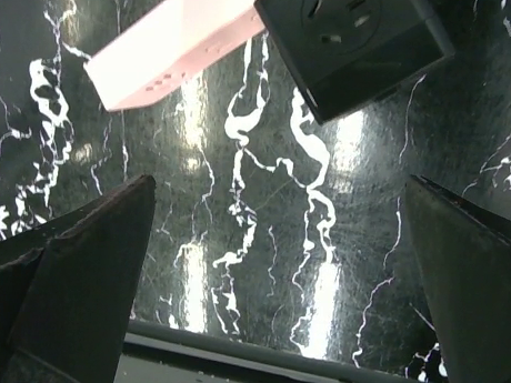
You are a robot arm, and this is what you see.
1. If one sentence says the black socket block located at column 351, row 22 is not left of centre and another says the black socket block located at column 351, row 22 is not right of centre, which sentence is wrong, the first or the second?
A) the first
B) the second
B)
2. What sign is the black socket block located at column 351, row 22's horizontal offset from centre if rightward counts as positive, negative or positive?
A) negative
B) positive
B)
